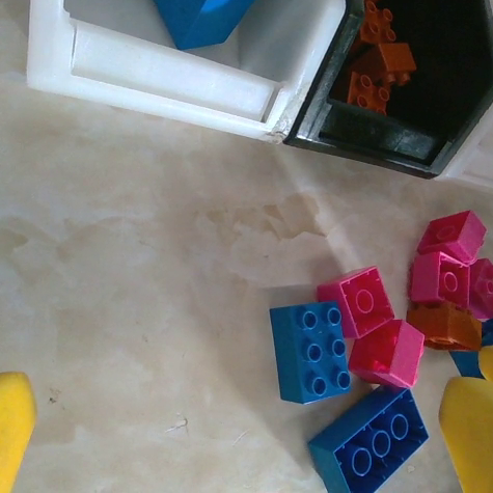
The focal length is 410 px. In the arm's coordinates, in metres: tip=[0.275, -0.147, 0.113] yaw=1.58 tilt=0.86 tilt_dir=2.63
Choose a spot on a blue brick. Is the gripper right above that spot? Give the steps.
Blue brick: pixel (197, 20)
Spot straight below the gripper: (122, 377)
Offset right in the picture ≈ 0.017 m
Offset up in the picture ≈ 0.170 m
Picture right, in the arm's axes = (cos(yaw), sin(yaw)) = (cos(1.58), sin(1.58)) = (-0.009, 1.000)
Picture up, in the arm's axes = (-sin(yaw), cos(yaw)) = (-1.000, -0.009)
Move = offset right × picture right + offset up × picture up = 0.017 × (-0.009, 1.000) + 0.170 × (-1.000, -0.009) = (-0.170, 0.015) m
Target = tip + move = (0.275, -0.147) + (-0.170, 0.015) = (0.105, -0.132) m
Distance to move = √((-0.170)² + 0.015²) = 0.171 m
Lined up (within 0.02 m)? 0.171 ≥ 0.02, so no
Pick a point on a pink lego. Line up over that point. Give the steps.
Pink lego: pixel (359, 293)
Spot straight below the gripper: (122, 377)
Offset right in the picture ≈ 0.120 m
Offset up in the picture ≈ 0.043 m
Picture right, in the arm's axes = (cos(yaw), sin(yaw)) = (cos(1.58), sin(1.58)) = (-0.009, 1.000)
Picture up, in the arm's axes = (-sin(yaw), cos(yaw)) = (-1.000, -0.009)
Move = offset right × picture right + offset up × picture up = 0.120 × (-0.009, 1.000) + 0.043 × (-1.000, -0.009) = (-0.044, 0.120) m
Target = tip + move = (0.275, -0.147) + (-0.044, 0.120) = (0.231, -0.027) m
Distance to move = √((-0.044)² + 0.120²) = 0.128 m
Lined up already (within 0.02 m)? 0.128 ≥ 0.02, so no
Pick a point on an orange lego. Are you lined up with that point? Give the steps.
Orange lego: pixel (449, 327)
Spot straight below the gripper: (122, 377)
Offset right in the picture ≈ 0.181 m
Offset up in the picture ≈ 0.025 m
Picture right, in the arm's axes = (cos(yaw), sin(yaw)) = (cos(1.58), sin(1.58)) = (-0.009, 1.000)
Picture up, in the arm's axes = (-sin(yaw), cos(yaw)) = (-1.000, -0.009)
Move = offset right × picture right + offset up × picture up = 0.181 × (-0.009, 1.000) + 0.025 × (-1.000, -0.009) = (-0.027, 0.181) m
Target = tip + move = (0.275, -0.147) + (-0.027, 0.181) = (0.248, 0.034) m
Distance to move = √((-0.027)² + 0.181²) = 0.183 m
Lined up (within 0.02 m)? 0.183 ≥ 0.02, so no
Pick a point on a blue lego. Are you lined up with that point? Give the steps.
Blue lego: pixel (313, 373)
Spot straight below the gripper: (122, 377)
Offset right in the picture ≈ 0.090 m
Offset up in the picture ≈ 0.001 m
Picture right, in the arm's axes = (cos(yaw), sin(yaw)) = (cos(1.58), sin(1.58)) = (-0.009, 1.000)
Picture up, in the arm's axes = (-sin(yaw), cos(yaw)) = (-1.000, -0.009)
Move = offset right × picture right + offset up × picture up = 0.090 × (-0.009, 1.000) + 0.001 × (-1.000, -0.009) = (-0.002, 0.090) m
Target = tip + move = (0.275, -0.147) + (-0.002, 0.090) = (0.273, -0.057) m
Distance to move = √((-0.002)² + 0.090²) = 0.090 m
Lined up (within 0.02 m)? 0.090 ≥ 0.02, so no
